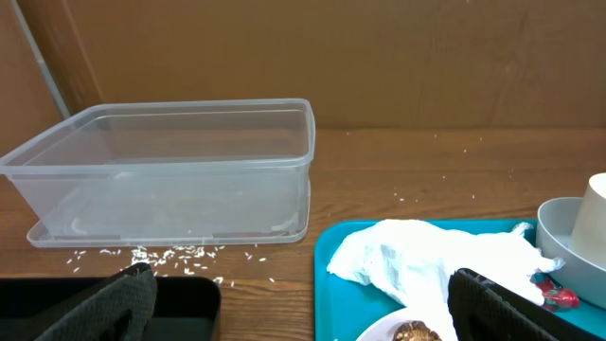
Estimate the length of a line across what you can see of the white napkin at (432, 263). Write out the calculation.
Real size ≈ 20.2 cm
Opposite edges: (329, 263), (562, 263)
Size in the image = 562 − 329 = 233 px
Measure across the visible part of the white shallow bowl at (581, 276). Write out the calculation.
Real size ≈ 9.7 cm
Opposite edges: (552, 200), (585, 299)
Size in the image = √((585 − 552)² + (299 − 200)²) = 104 px
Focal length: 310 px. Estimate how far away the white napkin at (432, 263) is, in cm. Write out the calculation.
Distance from the camera = focal length × real size ÷ size in the image = 310 × 20.2 ÷ 233 = 26.9 cm
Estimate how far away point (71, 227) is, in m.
0.334
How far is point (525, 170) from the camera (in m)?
0.455
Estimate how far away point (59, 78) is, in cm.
60.0
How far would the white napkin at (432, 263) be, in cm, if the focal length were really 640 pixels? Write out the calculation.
Distance from the camera = focal length × real size ÷ size in the image = 640 × 20.2 ÷ 233 = 55.5 cm
